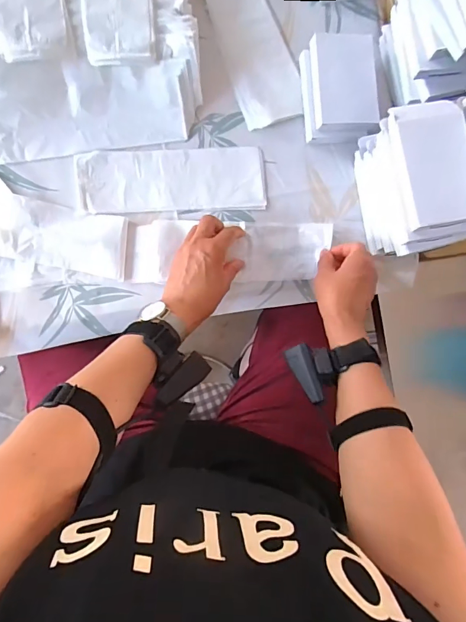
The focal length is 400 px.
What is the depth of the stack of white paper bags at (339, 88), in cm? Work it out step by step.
Edge pixels: (339, 33), (339, 142)
Actual size ≈ 15.3 cm
Size in pixels = 142 − 33 = 109 px
Distance = focal length × actual size / size in pixels = 400 × 15.3 / 109 = 56.1 cm
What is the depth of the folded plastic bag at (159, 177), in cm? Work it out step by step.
Edge pixels: (77, 183), (265, 179)
Actual size ≈ 25.7 cm
Size in pixels = √((265 − 77)² + (183 − 179)²) = 188 px
Distance = focal length × actual size / size in pixels = 400 × 25.7 / 188 = 54.7 cm
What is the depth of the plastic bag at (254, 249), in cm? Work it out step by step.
Edge pixels: (132, 248), (329, 248)
Actual size ≈ 27.4 cm
Size in pixels = 329 − 132 = 197 px
Distance = focal length × actual size / size in pixels = 400 × 27.4 / 197 = 55.6 cm
